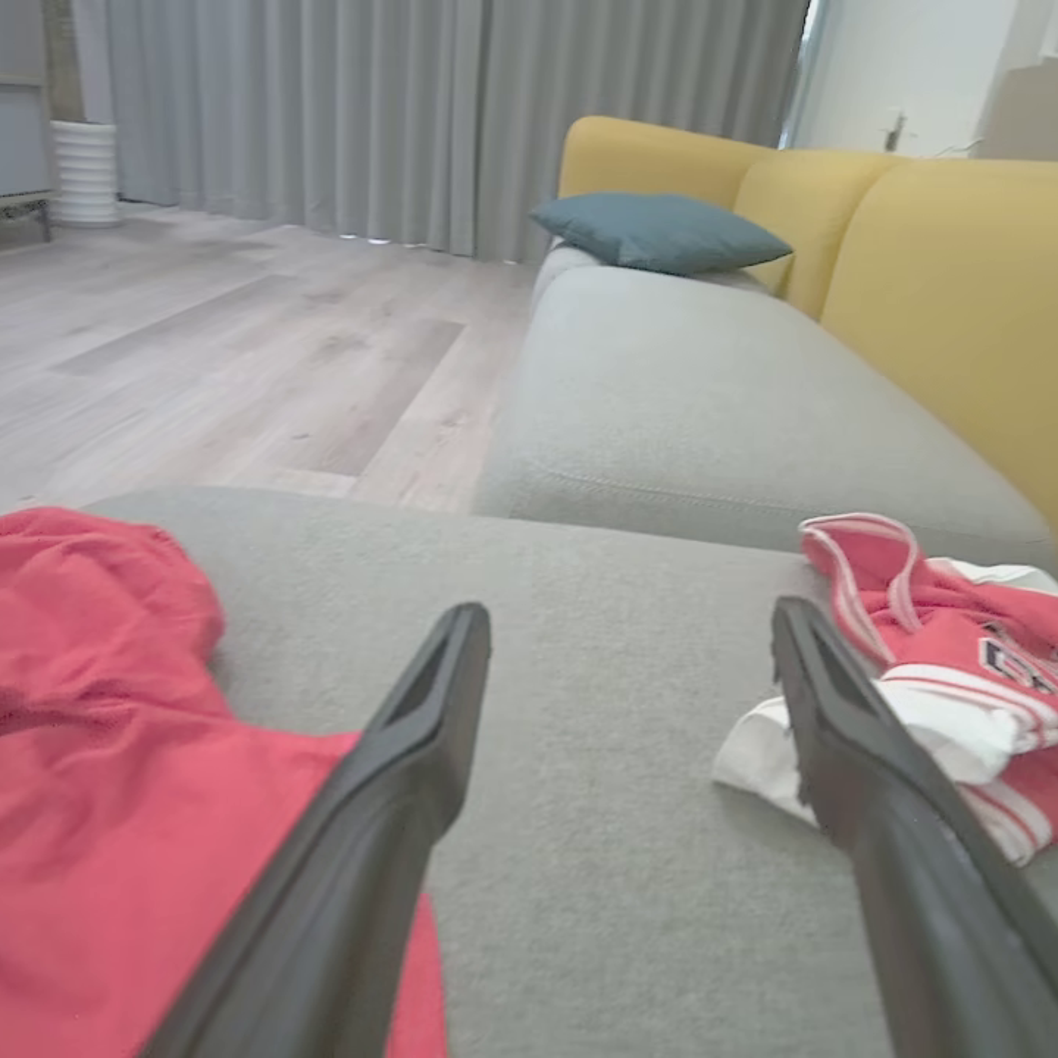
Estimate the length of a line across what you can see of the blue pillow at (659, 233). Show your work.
Actual size ~ 54.3 cm
Edges: (549, 230), (776, 237)
Size in the image = sqrt((776 - 549)**2 + (237 - 230)**2) = 227 px
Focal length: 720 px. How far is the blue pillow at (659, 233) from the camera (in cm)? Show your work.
Distance = focal length * actual size / size in the image = 720 * 54.3 / 227 = 172.2 cm
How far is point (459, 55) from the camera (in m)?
3.067
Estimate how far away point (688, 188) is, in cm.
257.9
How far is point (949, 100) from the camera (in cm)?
175.4
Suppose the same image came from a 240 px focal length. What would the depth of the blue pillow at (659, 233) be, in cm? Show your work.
Distance = focal length * actual size / size in the image = 240 * 54.3 / 227 = 57.4 cm
